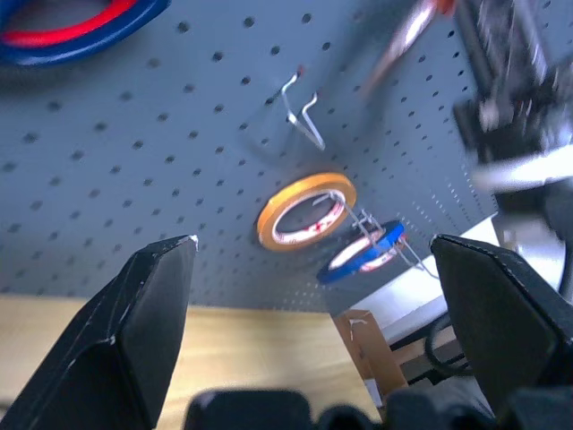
In the actual world, the surface at 131,17 is how far from the surface at 483,387, in cm? Just the number.

17.9

What's the distance from my viewpoint to the surface at 483,387, in cm? Just the number.

8.0

Which is nearest the camera out of the surface at 132,142 and the surface at 461,338?

surface at 461,338

